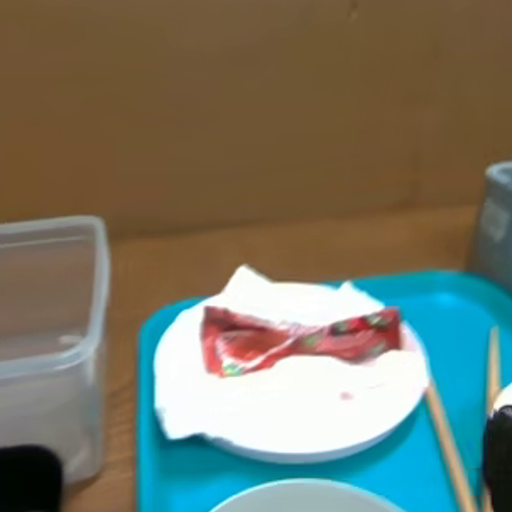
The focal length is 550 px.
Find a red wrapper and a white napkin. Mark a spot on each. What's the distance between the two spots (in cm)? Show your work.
Red wrapper: pixel (247, 342), depth ≈ 37.4 cm
White napkin: pixel (210, 406), depth ≈ 35.2 cm
Gap in the image plane ≈ 4.4 cm
Depth gap = 37.4 - 35.2 = 2.2 cm
Distance = √(gap in the image plane² + depth gap²) = √(4.4² + 2.2²) = 4.9 cm
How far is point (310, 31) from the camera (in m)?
0.565
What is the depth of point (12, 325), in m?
0.455
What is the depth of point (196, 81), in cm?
57.3
